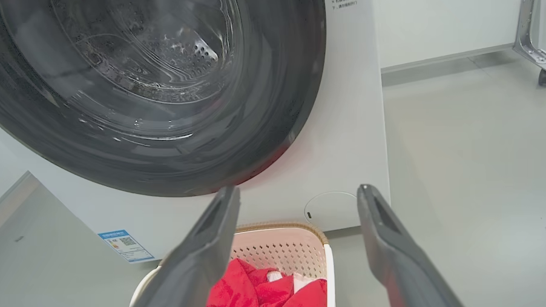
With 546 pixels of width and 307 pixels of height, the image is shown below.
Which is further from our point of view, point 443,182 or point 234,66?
point 443,182

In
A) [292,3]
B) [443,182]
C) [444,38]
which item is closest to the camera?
[292,3]

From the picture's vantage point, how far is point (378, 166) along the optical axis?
0.485m

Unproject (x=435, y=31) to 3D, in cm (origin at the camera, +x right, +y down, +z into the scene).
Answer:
(49.4, -37.1, 89.1)

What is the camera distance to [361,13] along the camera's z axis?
360mm

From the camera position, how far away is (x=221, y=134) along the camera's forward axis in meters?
0.446

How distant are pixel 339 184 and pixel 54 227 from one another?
0.902m

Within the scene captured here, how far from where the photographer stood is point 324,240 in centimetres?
42.3

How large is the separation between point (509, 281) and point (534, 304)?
0.045 metres

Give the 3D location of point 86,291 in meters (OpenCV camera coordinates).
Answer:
(-0.426, 0.317, 0.693)

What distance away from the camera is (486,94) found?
85.6 centimetres

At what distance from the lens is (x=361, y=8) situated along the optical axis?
35.8 cm

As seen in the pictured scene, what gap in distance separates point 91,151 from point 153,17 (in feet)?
0.722

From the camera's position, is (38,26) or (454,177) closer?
(38,26)

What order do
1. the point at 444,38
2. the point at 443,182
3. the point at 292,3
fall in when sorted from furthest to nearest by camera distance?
the point at 444,38
the point at 443,182
the point at 292,3

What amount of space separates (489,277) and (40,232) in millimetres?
1183

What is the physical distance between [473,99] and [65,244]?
1252mm

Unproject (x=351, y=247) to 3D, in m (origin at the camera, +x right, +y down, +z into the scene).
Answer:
(0.157, 0.188, 0.567)

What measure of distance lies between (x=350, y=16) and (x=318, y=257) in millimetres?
338

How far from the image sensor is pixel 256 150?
1.452 ft

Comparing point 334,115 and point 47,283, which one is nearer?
point 334,115

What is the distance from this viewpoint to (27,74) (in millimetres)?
440

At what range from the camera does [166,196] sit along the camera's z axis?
493mm
